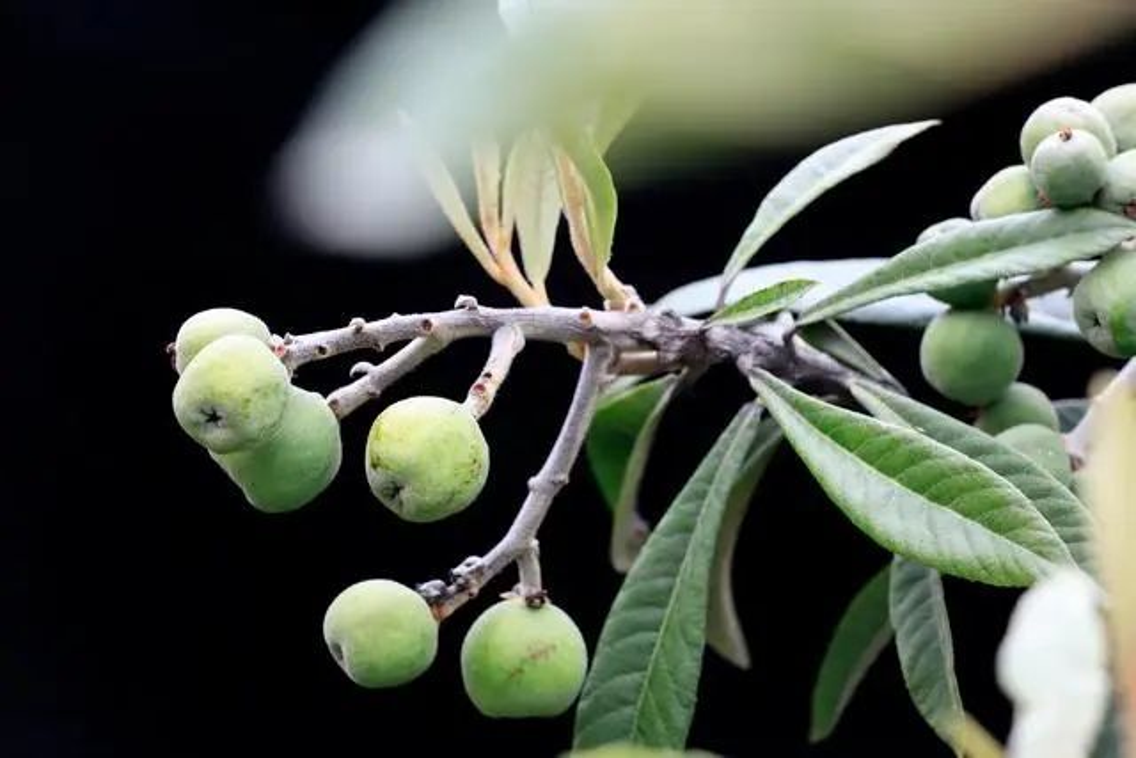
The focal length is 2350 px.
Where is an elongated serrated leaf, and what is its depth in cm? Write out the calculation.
Location: (879, 311)
Opposite edges: (666, 293), (1071, 311)
Apparent size = √((1071 - 666)² + (311 - 293)²) = 405 px
True size ≈ 12.1 cm
Distance from the camera = focal length × true size / apparent size = 2350 × 12.1 / 405 = 70.2 cm
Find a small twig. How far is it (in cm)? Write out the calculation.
Location: (489, 323)
Opposite edges: (279, 348), (694, 323)
Apparent size = √((694 - 279)² + (348 - 323)²) = 416 px
True size ≈ 9.7 cm
Distance from the camera = focal length × true size / apparent size = 2350 × 9.7 / 416 = 54.8 cm
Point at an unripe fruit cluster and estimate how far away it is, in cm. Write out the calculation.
Location: (307, 428)
Opposite edges: (176, 368), (478, 489)
Apparent size = √((478 - 176)² + (489 - 368)²) = 325 px
True size ≈ 7.0 cm
Distance from the camera = focal length × true size / apparent size = 2350 × 7.0 / 325 = 50.6 cm
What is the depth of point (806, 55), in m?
0.33
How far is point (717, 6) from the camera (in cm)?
31.4
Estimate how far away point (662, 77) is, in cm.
33.2
